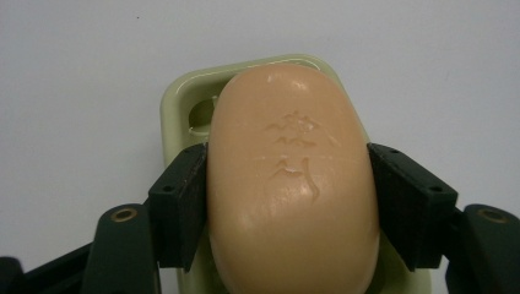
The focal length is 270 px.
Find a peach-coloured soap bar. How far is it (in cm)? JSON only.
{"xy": [293, 222], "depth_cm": 7.0}
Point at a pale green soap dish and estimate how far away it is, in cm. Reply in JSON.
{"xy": [190, 98], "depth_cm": 12.5}
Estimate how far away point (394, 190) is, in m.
0.079
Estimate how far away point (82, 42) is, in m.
0.176
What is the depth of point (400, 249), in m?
0.077
